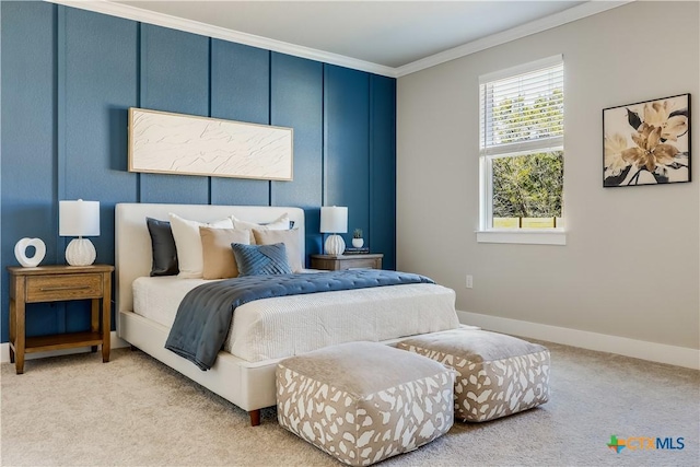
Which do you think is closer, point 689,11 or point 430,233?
point 689,11

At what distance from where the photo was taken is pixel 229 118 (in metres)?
4.72

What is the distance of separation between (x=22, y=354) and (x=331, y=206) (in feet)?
9.73

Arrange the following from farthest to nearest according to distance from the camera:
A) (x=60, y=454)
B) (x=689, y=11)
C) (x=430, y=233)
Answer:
(x=430, y=233), (x=689, y=11), (x=60, y=454)

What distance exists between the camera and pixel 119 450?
2.26 metres

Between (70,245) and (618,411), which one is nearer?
(618,411)

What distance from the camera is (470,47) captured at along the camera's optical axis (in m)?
4.98

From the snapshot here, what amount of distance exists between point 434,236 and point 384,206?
2.35ft

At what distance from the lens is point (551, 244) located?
4387 millimetres

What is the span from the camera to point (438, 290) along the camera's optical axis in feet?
11.2

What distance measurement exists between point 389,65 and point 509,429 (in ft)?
13.8

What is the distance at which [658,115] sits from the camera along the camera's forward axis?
3701 mm

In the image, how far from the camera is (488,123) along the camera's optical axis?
495 centimetres

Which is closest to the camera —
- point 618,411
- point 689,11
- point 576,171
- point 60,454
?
point 60,454

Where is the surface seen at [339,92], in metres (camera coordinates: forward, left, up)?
(5.46, 0.11, 1.45)

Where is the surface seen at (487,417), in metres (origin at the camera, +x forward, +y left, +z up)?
(2.52, -0.65, -0.87)

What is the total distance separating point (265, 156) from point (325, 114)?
0.88 m

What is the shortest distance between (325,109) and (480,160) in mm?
1619

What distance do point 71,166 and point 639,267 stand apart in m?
4.21

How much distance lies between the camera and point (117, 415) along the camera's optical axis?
2.67 meters

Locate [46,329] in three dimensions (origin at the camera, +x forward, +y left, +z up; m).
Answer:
(3.87, 2.20, -0.70)

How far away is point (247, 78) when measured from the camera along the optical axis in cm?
483

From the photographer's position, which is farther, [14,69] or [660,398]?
[14,69]
